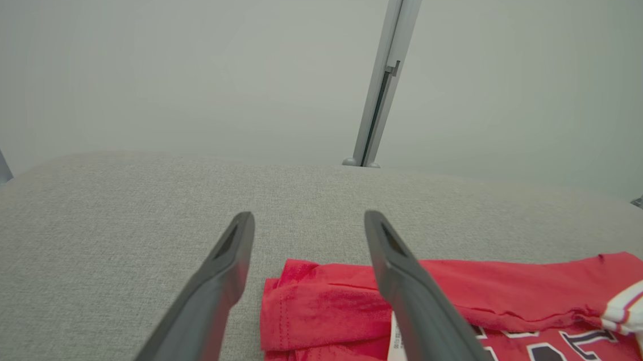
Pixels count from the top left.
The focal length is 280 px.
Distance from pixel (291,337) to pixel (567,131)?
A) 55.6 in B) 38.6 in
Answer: B
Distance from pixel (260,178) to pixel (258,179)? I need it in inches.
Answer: 0.2 in
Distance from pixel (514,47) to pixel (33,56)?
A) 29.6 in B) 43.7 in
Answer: B
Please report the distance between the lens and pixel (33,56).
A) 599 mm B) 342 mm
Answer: A
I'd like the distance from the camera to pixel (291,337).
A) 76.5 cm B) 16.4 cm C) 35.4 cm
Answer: B
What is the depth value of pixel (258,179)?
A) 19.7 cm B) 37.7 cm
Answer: B
